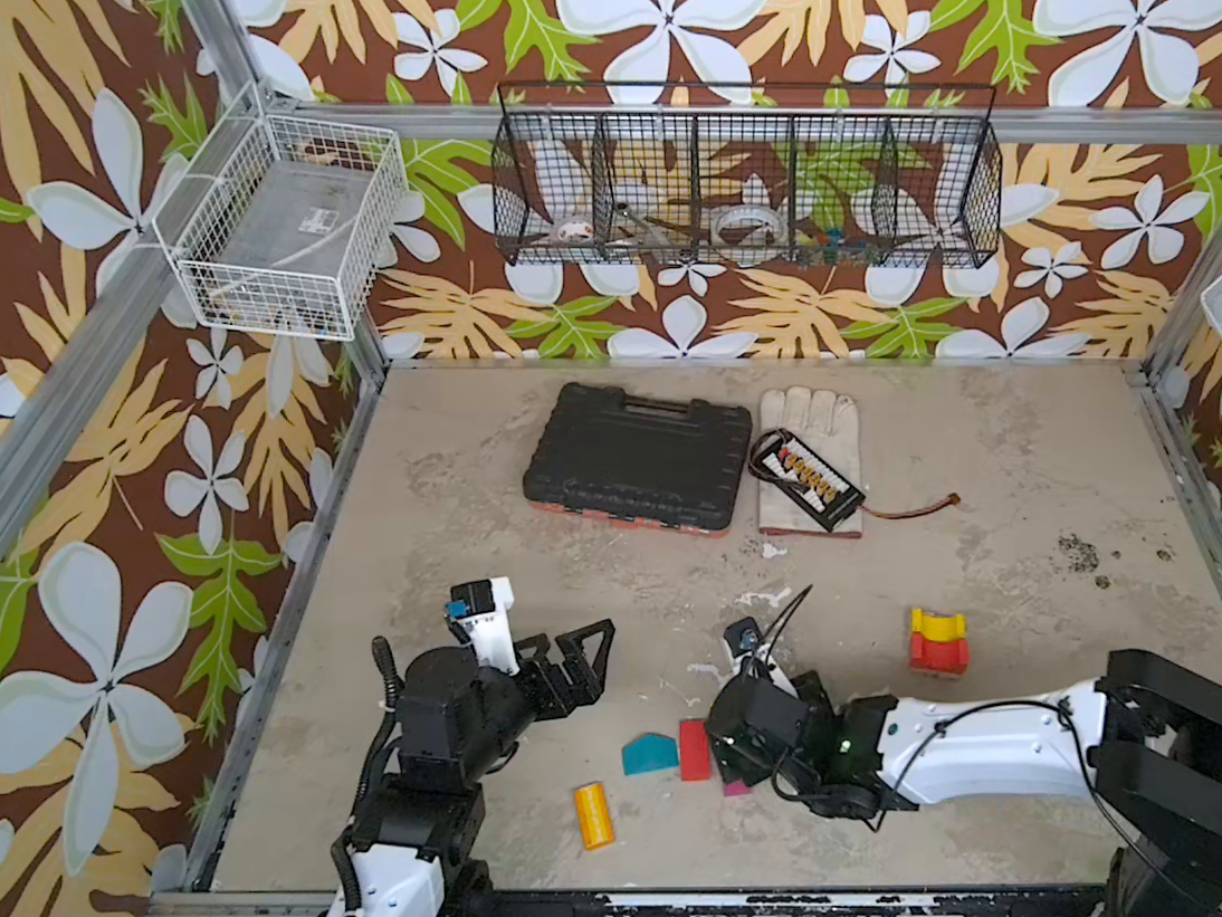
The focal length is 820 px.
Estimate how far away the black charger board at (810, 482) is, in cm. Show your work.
True size ≈ 13.8 cm
Endpoints: (773, 444), (848, 519)
Apparent size = √((848 − 773)² + (519 − 444)²) = 106 px
Distance = focal length × true size / apparent size = 820 × 13.8 / 106 = 106.8 cm
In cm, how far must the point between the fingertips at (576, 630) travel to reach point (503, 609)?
10.6
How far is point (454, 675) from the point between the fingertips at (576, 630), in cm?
19.7
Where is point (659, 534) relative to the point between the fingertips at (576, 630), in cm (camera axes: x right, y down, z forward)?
6.9, -7.8, 18.8
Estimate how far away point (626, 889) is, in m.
0.795
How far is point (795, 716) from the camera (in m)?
0.666
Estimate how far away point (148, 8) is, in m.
0.780
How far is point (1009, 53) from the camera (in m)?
0.901
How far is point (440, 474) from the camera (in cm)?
110.1
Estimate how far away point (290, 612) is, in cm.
102.7
